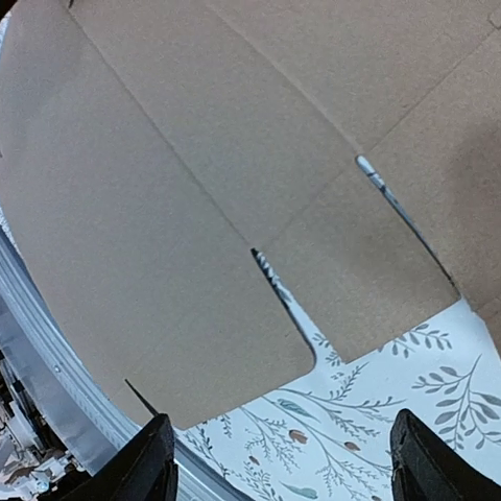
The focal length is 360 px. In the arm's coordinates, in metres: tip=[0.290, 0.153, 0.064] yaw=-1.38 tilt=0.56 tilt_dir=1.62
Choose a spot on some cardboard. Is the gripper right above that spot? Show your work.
Cardboard: pixel (496, 166)
Going straight down, the gripper lands at: (352, 338)
Gap right in the picture ~ 0.042 m
Gap up in the picture ~ 0.071 m
Picture right, in the arm's axes = (cos(yaw), sin(yaw)) = (cos(-1.38), sin(-1.38)) = (0.190, -0.982)
Picture up, in the arm's axes = (-sin(yaw), cos(yaw)) = (0.982, 0.190)
Move = gap right * picture right + gap up * picture up = 0.042 * (0.190, -0.982) + 0.071 * (0.982, 0.190) = (0.078, -0.028) m
Goal = tip + move = (0.290, 0.153) + (0.078, -0.028) = (0.368, 0.125) m
Distance to move = sqrt(0.078**2 + (-0.028)**2) = 0.083 m
Lined up (within 0.02 m)? 0.083 >= 0.02, so no
